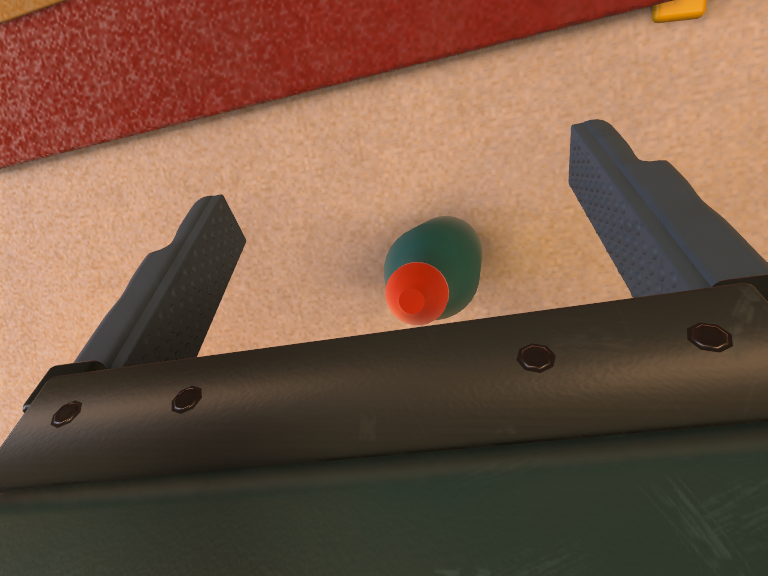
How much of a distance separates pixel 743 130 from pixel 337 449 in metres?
0.459

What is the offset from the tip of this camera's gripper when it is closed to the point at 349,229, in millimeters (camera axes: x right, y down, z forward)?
(-38, -27, 314)

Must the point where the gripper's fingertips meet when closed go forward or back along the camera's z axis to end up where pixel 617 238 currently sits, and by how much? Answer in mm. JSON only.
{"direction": "back", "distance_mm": 41}

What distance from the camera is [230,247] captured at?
151 mm

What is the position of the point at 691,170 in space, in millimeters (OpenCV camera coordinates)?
(261, -100, 385)

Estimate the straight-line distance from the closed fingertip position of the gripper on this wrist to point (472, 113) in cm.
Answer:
30.4

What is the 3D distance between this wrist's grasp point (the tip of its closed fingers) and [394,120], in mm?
309

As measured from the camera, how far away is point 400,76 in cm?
42.1

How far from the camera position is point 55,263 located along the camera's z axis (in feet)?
1.824

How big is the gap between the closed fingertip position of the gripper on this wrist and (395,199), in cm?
30.2

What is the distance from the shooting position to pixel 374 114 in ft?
1.423

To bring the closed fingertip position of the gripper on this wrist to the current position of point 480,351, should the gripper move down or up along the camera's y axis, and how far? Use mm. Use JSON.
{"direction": "down", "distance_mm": 41}

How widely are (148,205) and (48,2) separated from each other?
8.68 inches

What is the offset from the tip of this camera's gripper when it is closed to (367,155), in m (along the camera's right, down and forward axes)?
(-0.019, -0.096, 0.294)

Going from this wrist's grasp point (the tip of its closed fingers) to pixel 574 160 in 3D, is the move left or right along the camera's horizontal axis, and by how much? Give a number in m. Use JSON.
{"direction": "right", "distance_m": 0.054}

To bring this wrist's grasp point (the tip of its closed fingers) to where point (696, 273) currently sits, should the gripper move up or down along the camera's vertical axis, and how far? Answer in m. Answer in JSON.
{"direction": "down", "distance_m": 0.030}

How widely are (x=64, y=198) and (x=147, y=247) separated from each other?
119mm

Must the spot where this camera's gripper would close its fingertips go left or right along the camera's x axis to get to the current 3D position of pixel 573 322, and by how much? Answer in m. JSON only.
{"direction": "right", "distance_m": 0.023}

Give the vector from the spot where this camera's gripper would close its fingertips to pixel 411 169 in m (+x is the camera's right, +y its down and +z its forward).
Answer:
(0.024, -0.081, 0.288)

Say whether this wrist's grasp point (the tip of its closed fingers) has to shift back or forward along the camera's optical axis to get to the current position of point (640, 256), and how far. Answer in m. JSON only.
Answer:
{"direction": "back", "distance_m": 0.052}
